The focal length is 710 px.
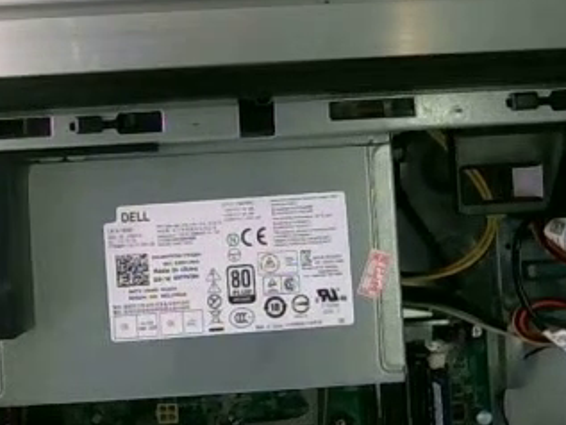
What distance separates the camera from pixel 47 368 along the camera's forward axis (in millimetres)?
215

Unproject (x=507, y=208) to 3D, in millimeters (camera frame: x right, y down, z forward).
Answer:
(74, -2, 249)

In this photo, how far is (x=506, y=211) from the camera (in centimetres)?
24.9

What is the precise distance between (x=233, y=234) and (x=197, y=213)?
0.043 feet

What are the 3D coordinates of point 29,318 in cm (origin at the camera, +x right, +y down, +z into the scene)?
(-7.9, 3.4, 21.3)

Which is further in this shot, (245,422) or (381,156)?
(245,422)

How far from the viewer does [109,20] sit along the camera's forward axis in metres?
0.372

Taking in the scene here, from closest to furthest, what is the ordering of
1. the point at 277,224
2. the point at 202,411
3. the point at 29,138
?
the point at 29,138
the point at 277,224
the point at 202,411

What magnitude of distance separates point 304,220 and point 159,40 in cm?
19.1

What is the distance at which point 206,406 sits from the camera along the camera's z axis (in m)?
0.363

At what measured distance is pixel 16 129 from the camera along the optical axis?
20.4 cm

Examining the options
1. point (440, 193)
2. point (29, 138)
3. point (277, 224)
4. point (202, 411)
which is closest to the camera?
point (29, 138)

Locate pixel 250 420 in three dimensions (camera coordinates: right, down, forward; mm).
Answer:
(-17, 106, 365)

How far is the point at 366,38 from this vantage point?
1.302 feet

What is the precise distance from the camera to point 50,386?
0.215 meters

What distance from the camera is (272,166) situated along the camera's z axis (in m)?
0.227

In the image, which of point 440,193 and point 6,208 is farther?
point 440,193

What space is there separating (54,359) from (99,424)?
154mm

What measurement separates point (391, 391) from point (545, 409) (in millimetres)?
89

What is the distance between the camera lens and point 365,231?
233mm

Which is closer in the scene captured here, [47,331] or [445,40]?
[47,331]

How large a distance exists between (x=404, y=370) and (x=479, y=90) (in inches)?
3.60

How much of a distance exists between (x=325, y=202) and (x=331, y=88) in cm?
3.6
